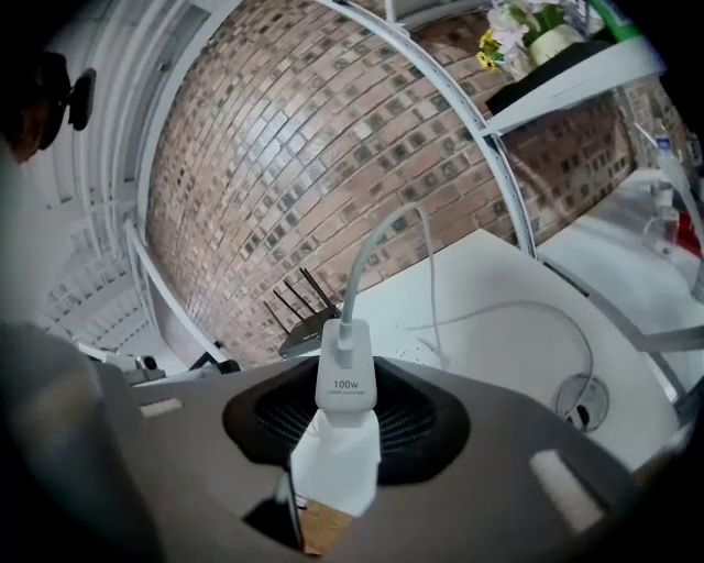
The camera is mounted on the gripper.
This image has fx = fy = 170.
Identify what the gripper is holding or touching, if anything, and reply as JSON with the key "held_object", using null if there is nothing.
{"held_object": "white charger"}
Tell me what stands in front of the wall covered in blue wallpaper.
The wall is reddish brick, not blue wallpaper.
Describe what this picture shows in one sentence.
A fisheye wrist-camera view shows a gripper with a white charger and its cable in front of a white table, with a black device with antennas, a brick wall and some flowers on a shelf behind.
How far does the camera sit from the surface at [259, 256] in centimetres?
71.3 centimeters
